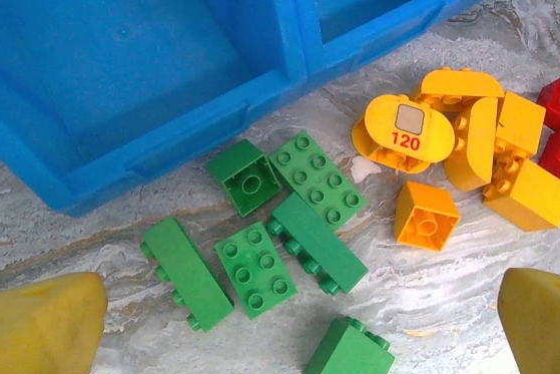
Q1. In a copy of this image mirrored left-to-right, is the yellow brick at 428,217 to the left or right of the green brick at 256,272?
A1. left

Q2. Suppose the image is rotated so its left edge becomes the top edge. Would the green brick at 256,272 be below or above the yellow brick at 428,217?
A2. above

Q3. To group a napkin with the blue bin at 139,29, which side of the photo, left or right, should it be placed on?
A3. left

